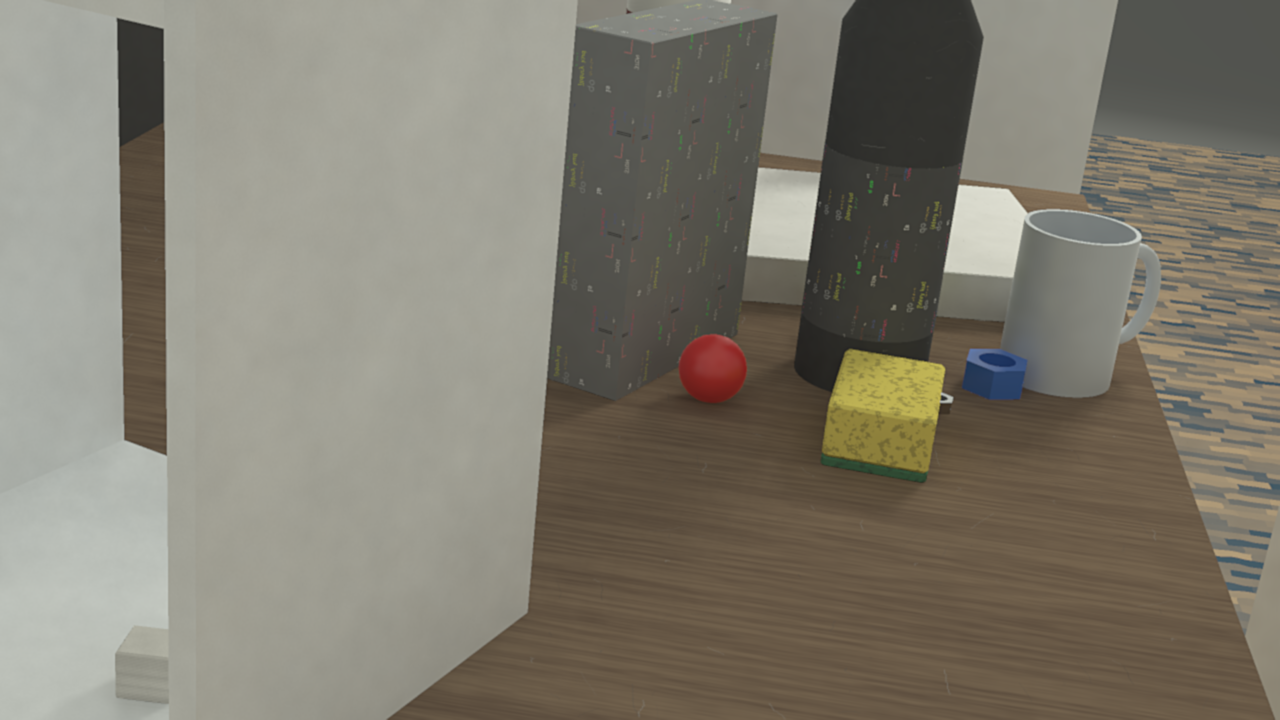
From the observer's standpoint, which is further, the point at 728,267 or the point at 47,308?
the point at 728,267

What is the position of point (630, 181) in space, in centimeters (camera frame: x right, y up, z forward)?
(-0.6, 10.6, 101.1)

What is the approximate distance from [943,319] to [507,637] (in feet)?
1.881

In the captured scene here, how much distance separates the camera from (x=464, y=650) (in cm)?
76.8

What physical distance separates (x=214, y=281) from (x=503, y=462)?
0.229 meters

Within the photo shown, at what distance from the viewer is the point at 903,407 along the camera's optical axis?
99.3cm

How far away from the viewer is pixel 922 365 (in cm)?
105.9

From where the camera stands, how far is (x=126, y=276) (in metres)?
1.183

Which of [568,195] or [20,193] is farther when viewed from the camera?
[568,195]

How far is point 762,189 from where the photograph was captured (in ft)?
4.633

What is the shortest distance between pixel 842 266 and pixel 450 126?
478mm

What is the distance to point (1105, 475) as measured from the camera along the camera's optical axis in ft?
3.375

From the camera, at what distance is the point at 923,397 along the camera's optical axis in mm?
1010

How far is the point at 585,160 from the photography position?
3.357 ft

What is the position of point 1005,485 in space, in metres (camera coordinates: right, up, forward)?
(0.214, -0.074, 1.001)

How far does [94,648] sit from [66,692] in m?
0.034

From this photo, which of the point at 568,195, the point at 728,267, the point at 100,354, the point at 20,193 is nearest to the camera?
the point at 20,193

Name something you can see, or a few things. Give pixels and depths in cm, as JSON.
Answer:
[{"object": "ball", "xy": [712, 368], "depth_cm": 104.8}, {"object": "box", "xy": [656, 189], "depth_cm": 103.1}]
